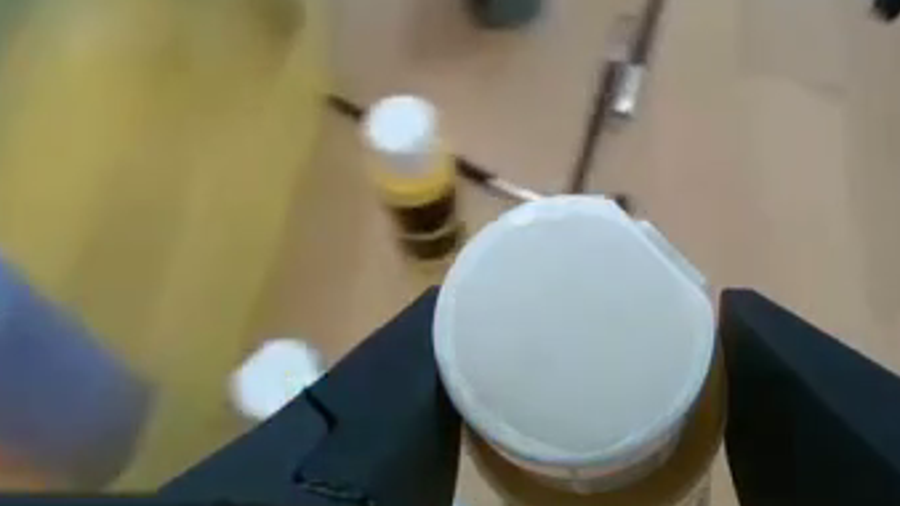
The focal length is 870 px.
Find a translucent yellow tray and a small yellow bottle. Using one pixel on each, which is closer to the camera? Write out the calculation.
Translucent yellow tray: at (86, 139), depth ≈ 45.9 cm
Small yellow bottle: at (411, 158), depth ≈ 33.5 cm
Comparison: 33.5 < 45.9
Closer: small yellow bottle
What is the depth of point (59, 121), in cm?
46.7
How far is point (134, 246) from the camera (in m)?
0.424
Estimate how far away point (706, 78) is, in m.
0.463
